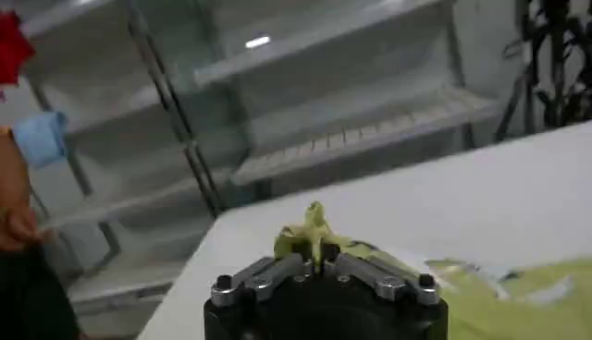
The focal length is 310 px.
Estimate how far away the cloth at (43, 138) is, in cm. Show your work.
Physical size ≈ 17.7 cm
Opposite edges: (35, 117), (53, 161)
Size in the image = sqrt((53 - 35)^2 + (161 - 117)^2) = 48 px
Distance from the camera = focal length * physical size / size in the image = 310 * 17.7 / 48 = 114.3 cm
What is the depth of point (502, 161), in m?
0.48
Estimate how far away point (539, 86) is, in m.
1.08
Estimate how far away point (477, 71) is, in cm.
118.9
